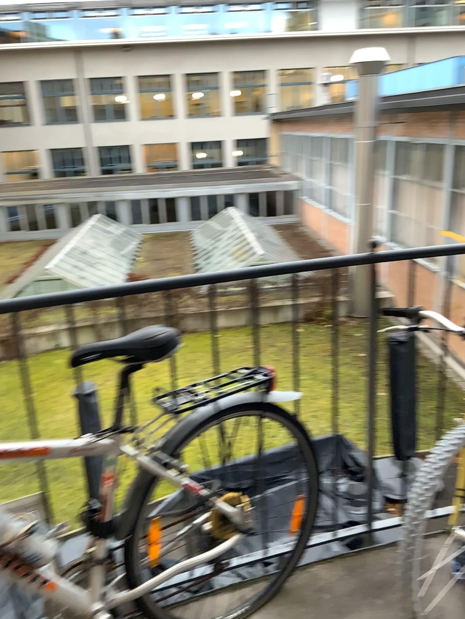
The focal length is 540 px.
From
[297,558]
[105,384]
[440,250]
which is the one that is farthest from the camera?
[297,558]

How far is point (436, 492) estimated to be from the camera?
1.91 metres

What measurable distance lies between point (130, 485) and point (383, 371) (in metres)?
0.86

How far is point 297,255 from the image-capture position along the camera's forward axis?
66.8 inches

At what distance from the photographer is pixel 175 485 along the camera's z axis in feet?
4.83

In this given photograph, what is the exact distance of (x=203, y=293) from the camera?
1.49 metres

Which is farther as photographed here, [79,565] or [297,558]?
[297,558]

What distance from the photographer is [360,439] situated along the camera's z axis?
1.78 m

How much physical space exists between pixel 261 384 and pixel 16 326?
68cm

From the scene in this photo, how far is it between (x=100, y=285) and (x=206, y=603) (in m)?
1.04

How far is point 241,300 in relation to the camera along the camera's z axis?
1538 millimetres

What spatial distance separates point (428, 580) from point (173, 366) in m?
0.98

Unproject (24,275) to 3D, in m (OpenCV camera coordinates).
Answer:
(-0.54, -0.09, 1.39)

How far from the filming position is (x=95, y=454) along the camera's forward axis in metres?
1.29

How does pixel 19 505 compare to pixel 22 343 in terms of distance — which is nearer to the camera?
pixel 22 343

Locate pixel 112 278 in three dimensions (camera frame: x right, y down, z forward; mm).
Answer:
(-311, -81, 1397)

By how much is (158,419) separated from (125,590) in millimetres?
425

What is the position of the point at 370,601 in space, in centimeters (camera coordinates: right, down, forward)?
(42, 88, 163)

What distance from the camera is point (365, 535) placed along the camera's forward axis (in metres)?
1.86

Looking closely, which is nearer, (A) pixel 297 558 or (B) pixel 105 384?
(B) pixel 105 384

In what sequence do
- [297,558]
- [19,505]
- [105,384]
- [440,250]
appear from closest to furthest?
[105,384]
[19,505]
[440,250]
[297,558]

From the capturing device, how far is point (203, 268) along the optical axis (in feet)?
4.93

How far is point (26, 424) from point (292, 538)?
3.36 ft
